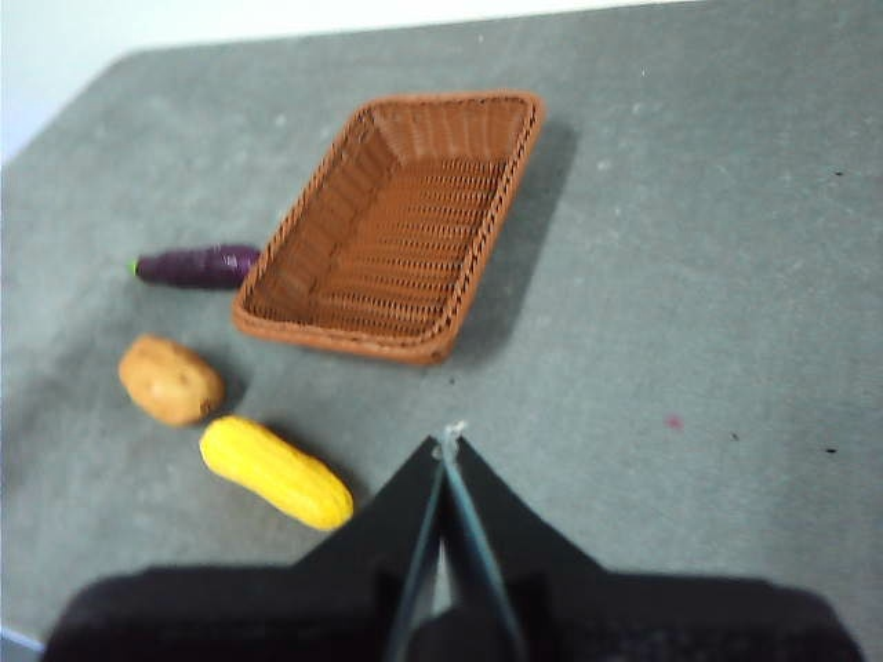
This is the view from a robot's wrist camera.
Teleop check: in the wrist view, should I jog up or down to line up with the corn at (273,473), and how far in mm? Leave out the unit. Use signs: + is up. Answer: -164
State whether the corn at (273,473) appears left or right of the gripper. Answer: left
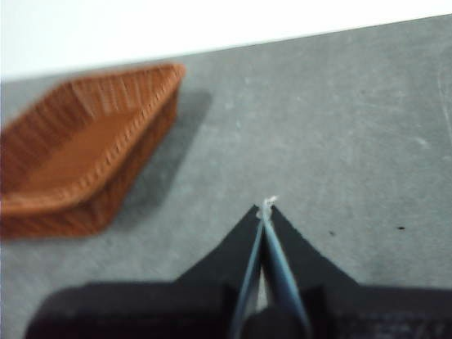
State whether the basket at (86,147) appears left or right of the gripper. Answer: left
